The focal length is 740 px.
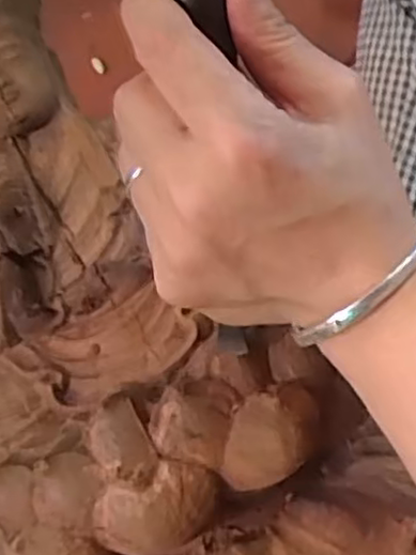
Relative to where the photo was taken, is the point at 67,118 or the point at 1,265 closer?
the point at 1,265

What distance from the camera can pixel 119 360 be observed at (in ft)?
1.06

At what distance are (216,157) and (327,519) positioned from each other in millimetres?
156

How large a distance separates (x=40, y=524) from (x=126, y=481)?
0.134 ft

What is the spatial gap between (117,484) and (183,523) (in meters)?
0.03

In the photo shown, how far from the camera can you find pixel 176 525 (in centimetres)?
26.6

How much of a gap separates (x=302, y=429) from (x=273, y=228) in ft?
0.30

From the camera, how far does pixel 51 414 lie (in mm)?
319

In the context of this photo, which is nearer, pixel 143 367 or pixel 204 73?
pixel 204 73

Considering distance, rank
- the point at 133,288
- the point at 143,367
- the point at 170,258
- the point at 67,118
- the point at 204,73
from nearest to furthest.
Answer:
the point at 204,73 → the point at 170,258 → the point at 143,367 → the point at 133,288 → the point at 67,118

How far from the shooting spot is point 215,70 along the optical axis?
0.21 metres

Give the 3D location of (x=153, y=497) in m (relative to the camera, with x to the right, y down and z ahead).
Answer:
(-0.019, 0.077, 0.262)

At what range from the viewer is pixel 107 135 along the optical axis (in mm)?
418

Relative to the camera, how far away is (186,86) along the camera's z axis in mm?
210

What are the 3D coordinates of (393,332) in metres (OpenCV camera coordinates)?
(0.059, 0.017, 0.233)

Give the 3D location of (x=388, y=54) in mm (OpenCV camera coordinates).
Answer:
(125, -155, 501)

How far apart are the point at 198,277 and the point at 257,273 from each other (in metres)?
0.02

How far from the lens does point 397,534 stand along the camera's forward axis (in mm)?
280

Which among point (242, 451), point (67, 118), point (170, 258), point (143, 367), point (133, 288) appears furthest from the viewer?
point (67, 118)

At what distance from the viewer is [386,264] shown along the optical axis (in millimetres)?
233

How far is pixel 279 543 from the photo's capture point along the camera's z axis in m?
0.29

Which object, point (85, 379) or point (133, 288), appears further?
point (133, 288)

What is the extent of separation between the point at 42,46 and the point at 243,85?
260mm
